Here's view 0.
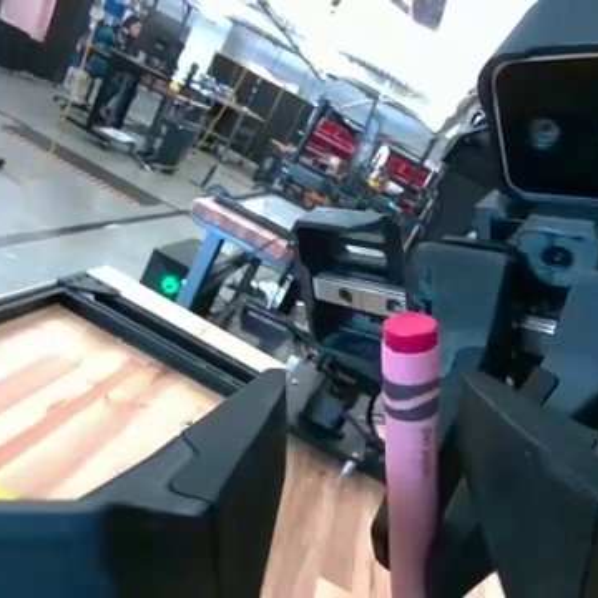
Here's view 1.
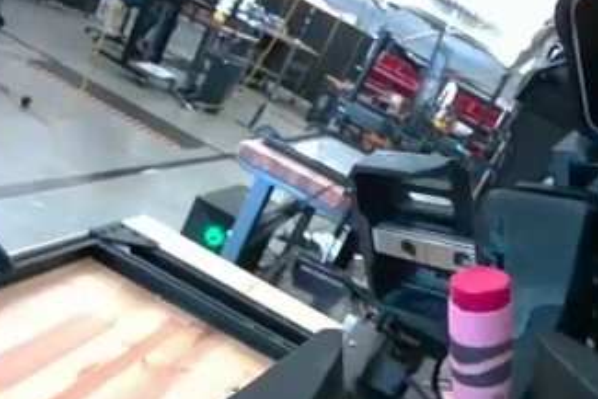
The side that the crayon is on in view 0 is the right.
